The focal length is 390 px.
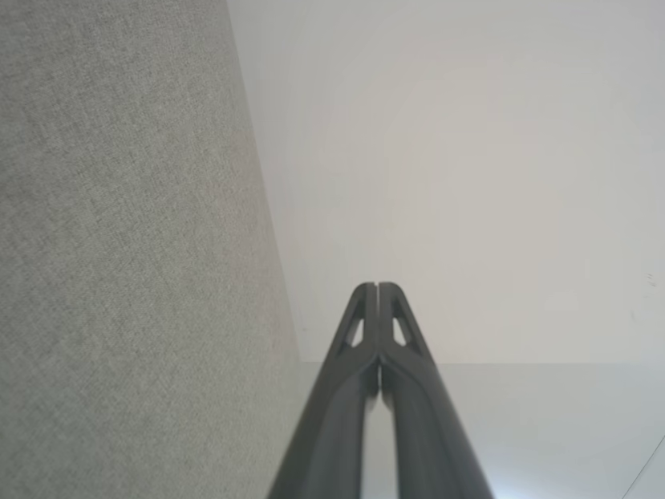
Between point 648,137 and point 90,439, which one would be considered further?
point 648,137

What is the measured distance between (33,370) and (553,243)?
65.9 centimetres

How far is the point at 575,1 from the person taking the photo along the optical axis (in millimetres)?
423

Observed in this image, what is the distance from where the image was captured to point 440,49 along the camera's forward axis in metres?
0.51

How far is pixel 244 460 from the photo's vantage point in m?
0.35

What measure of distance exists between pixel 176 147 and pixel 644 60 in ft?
1.79

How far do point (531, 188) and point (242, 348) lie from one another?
0.48m

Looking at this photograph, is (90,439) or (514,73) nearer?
(90,439)

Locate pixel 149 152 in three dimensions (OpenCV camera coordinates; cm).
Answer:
(-9.6, -5.2, 21.8)

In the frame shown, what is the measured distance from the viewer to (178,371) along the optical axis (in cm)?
24.9

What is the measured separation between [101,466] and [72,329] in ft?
0.22

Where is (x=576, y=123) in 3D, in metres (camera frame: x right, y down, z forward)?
(0.337, -0.175, 0.503)

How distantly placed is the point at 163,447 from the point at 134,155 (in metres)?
0.16

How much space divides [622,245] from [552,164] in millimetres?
194

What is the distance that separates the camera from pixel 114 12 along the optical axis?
0.19m

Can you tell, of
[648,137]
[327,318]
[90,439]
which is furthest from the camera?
[327,318]

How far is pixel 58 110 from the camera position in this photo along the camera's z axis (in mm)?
163

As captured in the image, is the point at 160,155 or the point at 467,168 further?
the point at 467,168

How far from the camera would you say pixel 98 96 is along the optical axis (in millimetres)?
183

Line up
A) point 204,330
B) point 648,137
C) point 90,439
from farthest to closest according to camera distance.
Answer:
point 648,137, point 204,330, point 90,439

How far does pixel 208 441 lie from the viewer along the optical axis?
0.28m

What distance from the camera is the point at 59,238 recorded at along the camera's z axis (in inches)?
6.57

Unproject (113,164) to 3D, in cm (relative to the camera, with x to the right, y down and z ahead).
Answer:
(-10.0, -3.9, 19.3)
